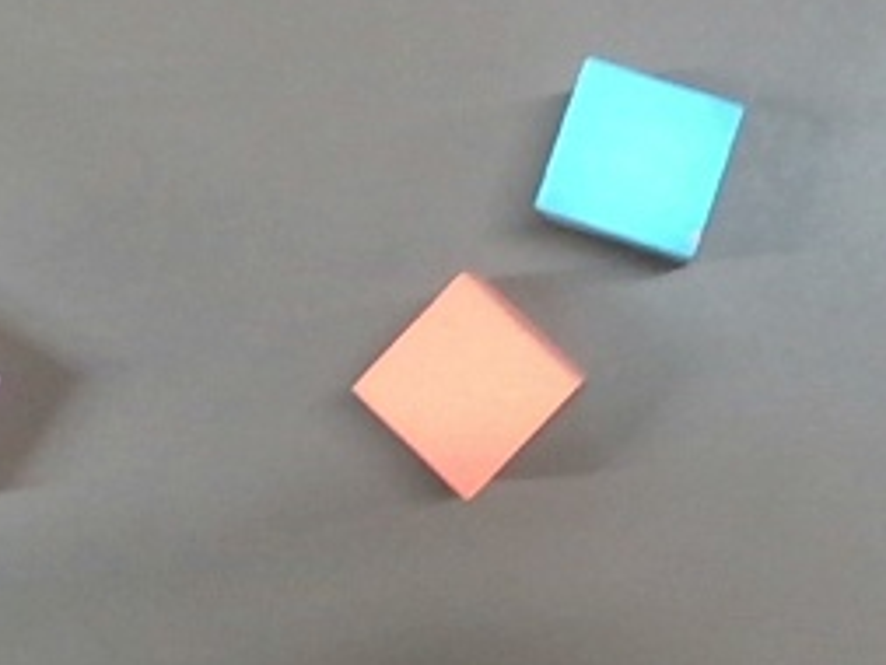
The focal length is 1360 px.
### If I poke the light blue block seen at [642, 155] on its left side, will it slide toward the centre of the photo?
no

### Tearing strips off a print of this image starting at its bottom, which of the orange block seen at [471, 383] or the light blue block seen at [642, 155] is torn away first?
the orange block

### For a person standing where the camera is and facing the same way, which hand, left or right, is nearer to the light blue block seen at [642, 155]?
right

